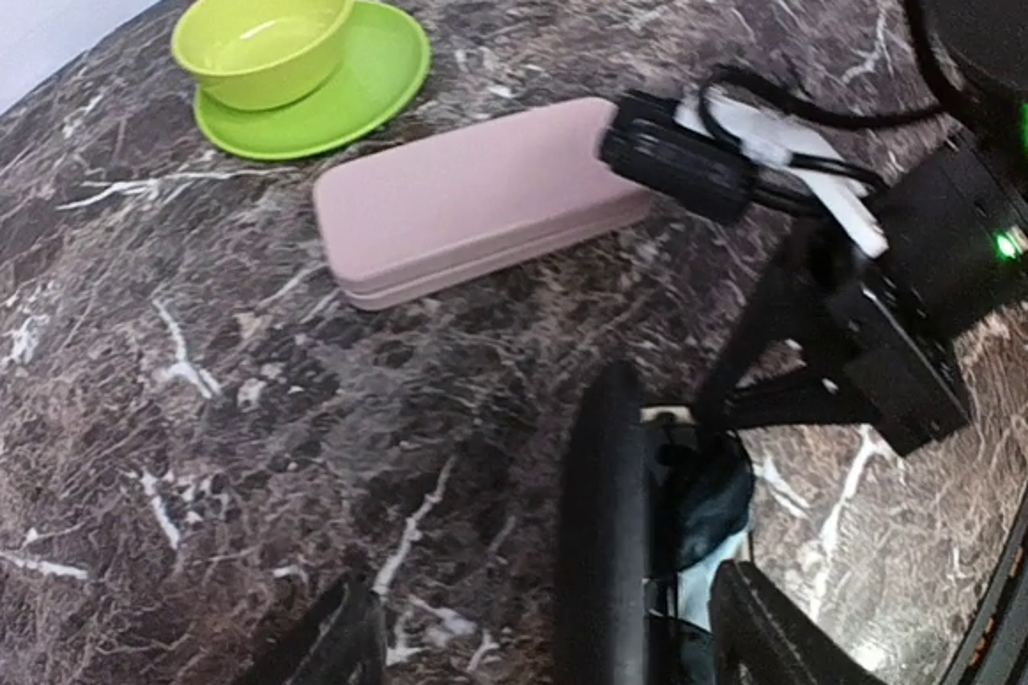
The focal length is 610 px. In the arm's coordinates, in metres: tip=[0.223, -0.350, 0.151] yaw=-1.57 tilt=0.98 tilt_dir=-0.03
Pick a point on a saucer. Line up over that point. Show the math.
Saucer: at (383, 69)
Going straight down, the gripper lands at: (530, 610)
Gap right in the image ~ -0.092 m
Gap up in the image ~ 0.293 m
Image right, in the arm's axes = (cos(yaw), sin(yaw)) = (cos(-1.57), sin(-1.57)) = (0.001, -1.000)
Image up, in the arm's axes = (-sin(yaw), cos(yaw)) = (1.000, 0.001)
Move = gap right * image right + gap up * image up = -0.092 * (0.001, -1.000) + 0.293 * (1.000, 0.001) = (0.293, 0.092) m
Target = tip + move = (0.223, -0.350) + (0.293, 0.092) = (0.516, -0.258) m
Distance to move = sqrt(0.293**2 + 0.092**2) = 0.307 m
Lined up before moving (within 0.02 m)? 0.307 >= 0.02, so no
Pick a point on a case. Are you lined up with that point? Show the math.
Case: at (421, 216)
Going straight down, the gripper lands at: (530, 610)
Gap right in the image ~ -0.050 m
Gap up in the image ~ 0.164 m
Image right, in the arm's axes = (cos(yaw), sin(yaw)) = (cos(-1.57), sin(-1.57)) = (0.001, -1.000)
Image up, in the arm's axes = (-sin(yaw), cos(yaw)) = (1.000, 0.001)
Move = gap right * image right + gap up * image up = -0.050 * (0.001, -1.000) + 0.164 * (1.000, 0.001) = (0.164, 0.050) m
Target = tip + move = (0.223, -0.350) + (0.164, 0.050) = (0.387, -0.300) m
Distance to move = sqrt(0.164**2 + 0.050**2) = 0.171 m
Lined up (within 0.02 m)? 0.171 >= 0.02, so no
